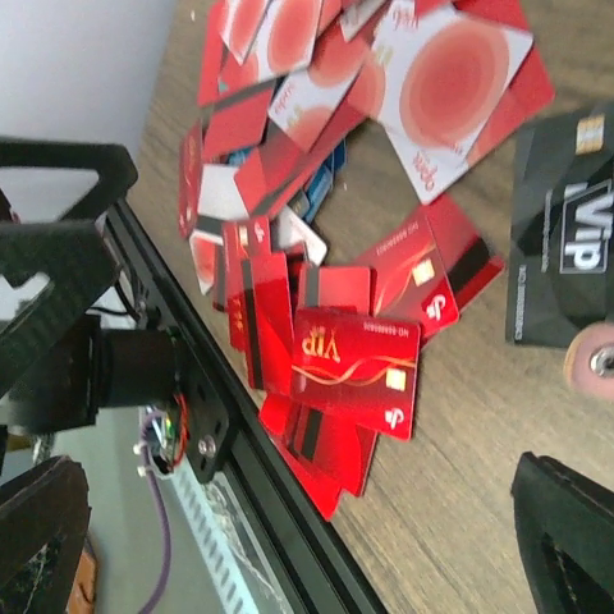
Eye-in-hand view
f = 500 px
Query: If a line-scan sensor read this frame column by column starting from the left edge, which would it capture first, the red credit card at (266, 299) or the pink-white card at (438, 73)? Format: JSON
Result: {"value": "the red credit card"}
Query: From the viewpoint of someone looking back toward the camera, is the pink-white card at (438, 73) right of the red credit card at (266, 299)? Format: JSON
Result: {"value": "no"}
